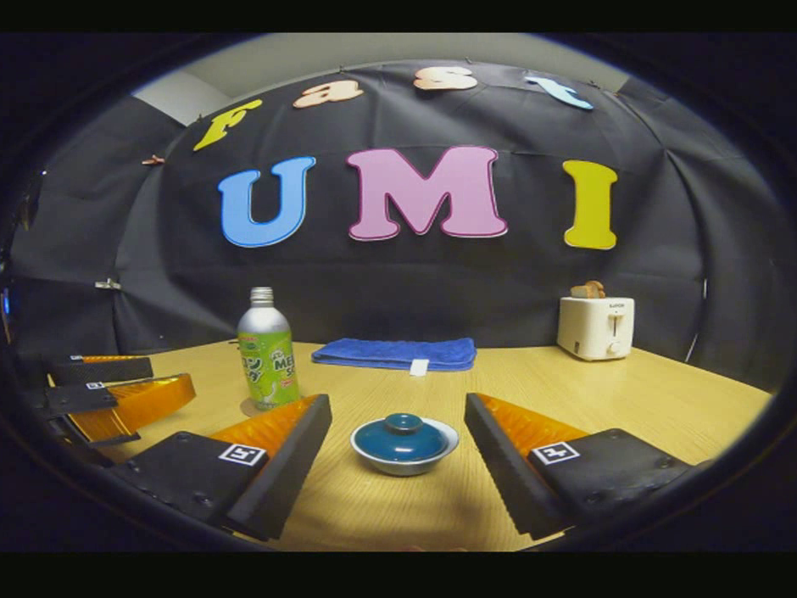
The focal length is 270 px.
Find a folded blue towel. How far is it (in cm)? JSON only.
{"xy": [397, 353], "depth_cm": 59.8}
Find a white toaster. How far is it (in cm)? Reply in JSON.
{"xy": [597, 326], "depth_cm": 44.3}
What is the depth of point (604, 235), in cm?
52.8
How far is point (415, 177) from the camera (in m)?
0.587
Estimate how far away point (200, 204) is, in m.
0.609
